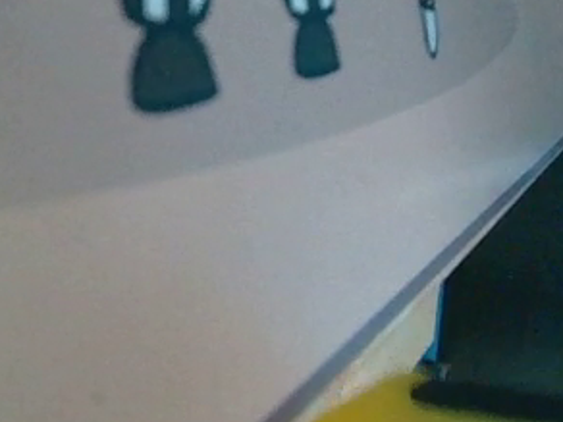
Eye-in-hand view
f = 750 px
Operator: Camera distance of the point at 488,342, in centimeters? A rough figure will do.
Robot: Roughly 70 centimeters.
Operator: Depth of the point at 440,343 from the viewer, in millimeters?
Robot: Looks like 715 millimeters.
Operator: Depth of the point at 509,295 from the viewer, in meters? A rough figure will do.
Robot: 0.68 meters from the camera.
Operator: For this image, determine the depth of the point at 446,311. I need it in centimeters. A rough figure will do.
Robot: About 71 centimeters.
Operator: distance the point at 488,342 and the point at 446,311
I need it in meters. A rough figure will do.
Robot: Somewhere around 0.04 meters.
